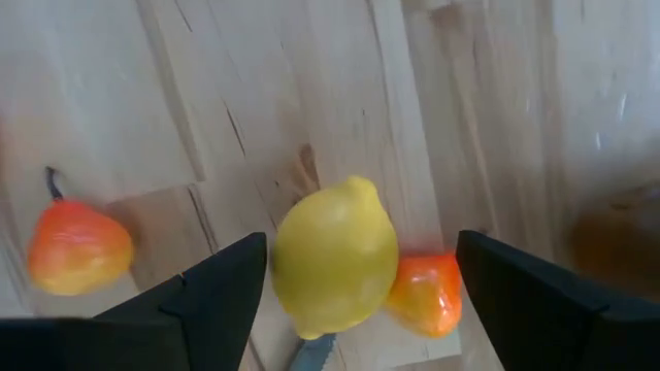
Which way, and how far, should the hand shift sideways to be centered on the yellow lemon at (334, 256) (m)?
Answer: left 0.011 m
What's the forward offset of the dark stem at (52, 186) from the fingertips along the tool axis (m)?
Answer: about 0.032 m
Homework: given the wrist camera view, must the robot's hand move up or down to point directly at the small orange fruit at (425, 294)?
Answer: down
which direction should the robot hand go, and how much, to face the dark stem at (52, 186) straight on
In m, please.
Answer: left 0.127 m and up 0.008 m
